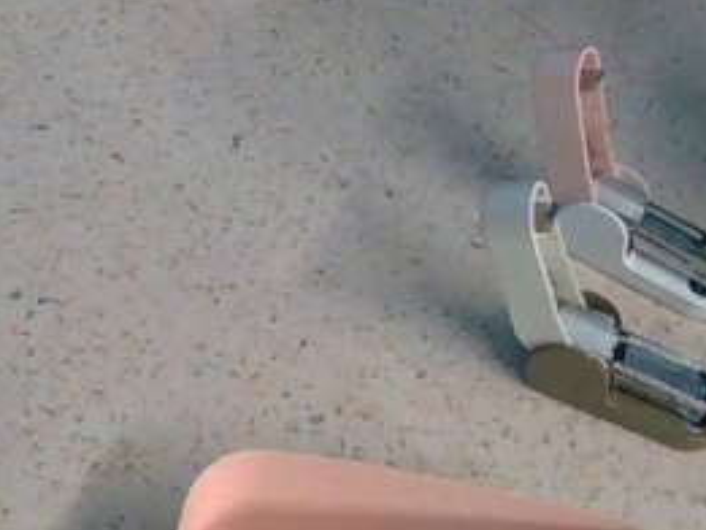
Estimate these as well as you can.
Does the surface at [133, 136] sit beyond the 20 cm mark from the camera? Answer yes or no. Yes
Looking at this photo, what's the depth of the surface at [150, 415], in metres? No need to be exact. It's roughly 0.32 m from the lens.
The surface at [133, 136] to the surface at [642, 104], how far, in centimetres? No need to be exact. ~22 cm
